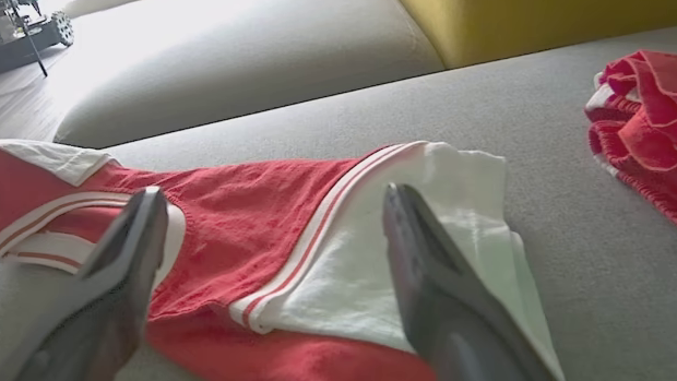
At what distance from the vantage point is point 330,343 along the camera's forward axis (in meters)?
0.222

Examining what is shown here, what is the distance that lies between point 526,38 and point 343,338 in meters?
0.519

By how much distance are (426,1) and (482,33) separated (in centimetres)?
16.5

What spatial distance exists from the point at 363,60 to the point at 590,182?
0.436 meters

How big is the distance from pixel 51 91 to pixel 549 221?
2396 mm

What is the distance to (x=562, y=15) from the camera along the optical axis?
62.0cm

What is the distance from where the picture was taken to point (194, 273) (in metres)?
0.286

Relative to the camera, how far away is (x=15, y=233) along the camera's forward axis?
0.346 meters

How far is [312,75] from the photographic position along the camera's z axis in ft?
2.299

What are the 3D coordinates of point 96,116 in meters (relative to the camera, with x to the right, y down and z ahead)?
(-0.339, -0.103, 0.720)

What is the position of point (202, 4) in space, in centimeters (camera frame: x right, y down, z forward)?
(-29.0, -39.7, 111.3)

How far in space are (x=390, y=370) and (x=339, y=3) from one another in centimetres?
76.6

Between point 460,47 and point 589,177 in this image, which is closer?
point 589,177

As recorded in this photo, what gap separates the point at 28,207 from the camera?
35.2 cm

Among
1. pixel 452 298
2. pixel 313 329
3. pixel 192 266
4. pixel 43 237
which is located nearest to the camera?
pixel 452 298

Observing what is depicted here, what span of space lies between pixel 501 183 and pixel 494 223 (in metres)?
0.030

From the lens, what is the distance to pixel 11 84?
96.87 inches

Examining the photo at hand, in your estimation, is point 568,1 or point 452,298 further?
point 568,1

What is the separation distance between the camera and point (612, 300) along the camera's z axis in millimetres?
253

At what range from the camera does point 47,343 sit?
0.232 ft

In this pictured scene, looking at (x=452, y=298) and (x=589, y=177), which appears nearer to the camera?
(x=452, y=298)

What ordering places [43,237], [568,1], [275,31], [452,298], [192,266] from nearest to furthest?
[452,298] → [192,266] → [43,237] → [568,1] → [275,31]

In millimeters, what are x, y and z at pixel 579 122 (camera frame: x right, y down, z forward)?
(156, -45, 374)
